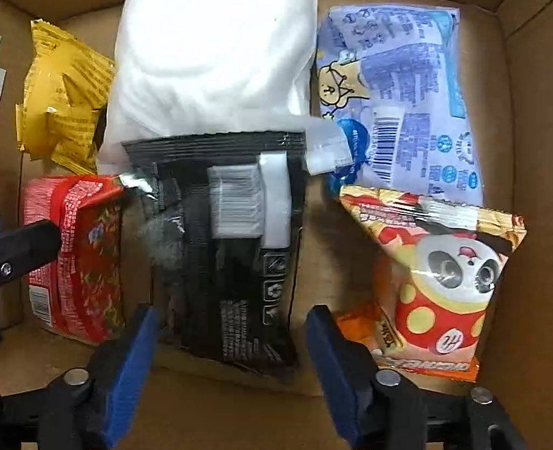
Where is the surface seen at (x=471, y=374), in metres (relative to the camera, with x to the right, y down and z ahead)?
(0.094, 0.068, 0.127)

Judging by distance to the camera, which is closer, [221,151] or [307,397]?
[221,151]

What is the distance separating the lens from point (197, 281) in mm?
140

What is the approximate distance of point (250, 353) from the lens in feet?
0.491

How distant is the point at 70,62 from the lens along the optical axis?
0.424 feet

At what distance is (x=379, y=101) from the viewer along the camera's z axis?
12.3 cm

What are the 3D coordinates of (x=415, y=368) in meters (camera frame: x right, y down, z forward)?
(0.057, 0.056, 0.117)

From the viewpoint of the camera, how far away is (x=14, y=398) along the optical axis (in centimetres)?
5.8

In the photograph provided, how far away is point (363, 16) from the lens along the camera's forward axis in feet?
0.367

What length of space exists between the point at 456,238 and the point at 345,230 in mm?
61

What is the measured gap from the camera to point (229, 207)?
0.129 meters

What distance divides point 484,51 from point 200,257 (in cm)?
18.6

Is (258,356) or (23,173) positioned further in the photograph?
(23,173)

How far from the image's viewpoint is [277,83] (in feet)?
0.386

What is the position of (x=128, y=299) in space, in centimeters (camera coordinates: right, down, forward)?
(-8.4, 4.4, 17.6)

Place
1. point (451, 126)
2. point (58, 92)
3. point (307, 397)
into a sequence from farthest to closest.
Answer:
1. point (307, 397)
2. point (58, 92)
3. point (451, 126)

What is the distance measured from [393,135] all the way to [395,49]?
3.4 cm

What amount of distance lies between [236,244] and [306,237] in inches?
1.69

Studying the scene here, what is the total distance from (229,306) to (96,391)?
0.260ft

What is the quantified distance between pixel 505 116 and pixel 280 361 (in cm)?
17.5

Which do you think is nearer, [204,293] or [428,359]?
[428,359]

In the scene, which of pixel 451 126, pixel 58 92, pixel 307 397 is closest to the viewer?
pixel 451 126

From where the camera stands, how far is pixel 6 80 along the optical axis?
15.3cm
